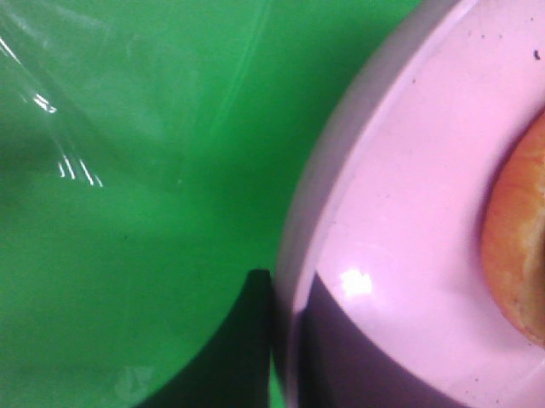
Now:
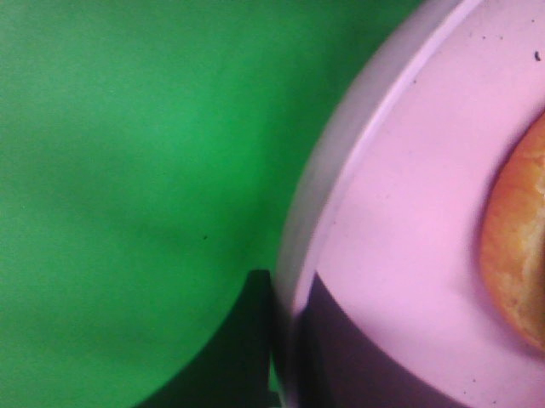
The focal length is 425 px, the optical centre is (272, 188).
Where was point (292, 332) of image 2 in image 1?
on the gripper
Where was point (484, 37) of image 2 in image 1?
moved
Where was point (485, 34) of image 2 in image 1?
moved
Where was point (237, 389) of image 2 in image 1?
on the gripper
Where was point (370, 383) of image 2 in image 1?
on the gripper
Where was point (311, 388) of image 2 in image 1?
on the gripper
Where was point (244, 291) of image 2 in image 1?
on the gripper
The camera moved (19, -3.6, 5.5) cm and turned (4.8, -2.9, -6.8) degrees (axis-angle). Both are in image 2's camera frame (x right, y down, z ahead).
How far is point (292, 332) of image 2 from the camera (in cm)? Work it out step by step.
Match in image 1: it moves with the camera, so can't triangulate
Estimated depth: about 9.5 cm
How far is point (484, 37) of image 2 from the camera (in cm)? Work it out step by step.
Match in image 1: it moved, so can't triangulate
Estimated depth: about 11.5 cm
